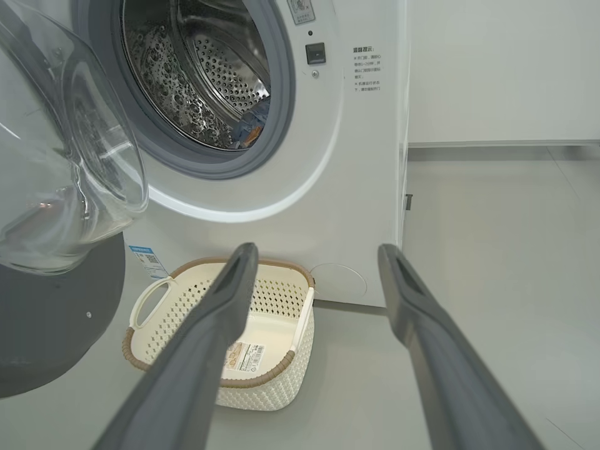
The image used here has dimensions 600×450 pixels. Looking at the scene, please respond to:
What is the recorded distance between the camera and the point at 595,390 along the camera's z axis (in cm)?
42.0

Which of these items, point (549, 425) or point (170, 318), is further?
point (170, 318)

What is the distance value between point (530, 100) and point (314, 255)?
2.519 feet

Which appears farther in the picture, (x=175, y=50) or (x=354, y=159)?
(x=175, y=50)

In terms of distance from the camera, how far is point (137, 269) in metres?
0.80

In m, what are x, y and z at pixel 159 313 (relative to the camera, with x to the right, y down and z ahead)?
(-0.244, 0.154, 0.534)

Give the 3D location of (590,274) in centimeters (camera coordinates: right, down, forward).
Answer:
(56.2, 9.7, 57.1)

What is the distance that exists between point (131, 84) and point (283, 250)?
0.37m

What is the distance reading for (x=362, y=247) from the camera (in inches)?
18.93

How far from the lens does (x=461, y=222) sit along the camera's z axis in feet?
2.47

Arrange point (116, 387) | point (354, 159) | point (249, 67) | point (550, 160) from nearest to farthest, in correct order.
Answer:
point (354, 159)
point (116, 387)
point (249, 67)
point (550, 160)

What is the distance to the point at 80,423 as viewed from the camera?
0.51 meters

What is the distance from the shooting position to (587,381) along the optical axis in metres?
0.43

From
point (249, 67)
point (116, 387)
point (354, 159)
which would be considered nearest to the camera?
point (354, 159)

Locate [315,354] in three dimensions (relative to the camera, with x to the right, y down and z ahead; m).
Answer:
(0.026, 0.229, 0.543)

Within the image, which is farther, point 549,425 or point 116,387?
point 116,387

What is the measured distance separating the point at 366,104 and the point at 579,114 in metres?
0.84

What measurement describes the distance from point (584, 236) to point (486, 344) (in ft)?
1.26

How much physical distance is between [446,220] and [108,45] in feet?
2.50

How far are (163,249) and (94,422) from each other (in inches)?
12.38

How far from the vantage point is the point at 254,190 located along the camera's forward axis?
1.609 feet

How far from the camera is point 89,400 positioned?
53.5 cm

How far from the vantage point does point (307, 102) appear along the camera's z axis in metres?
0.38
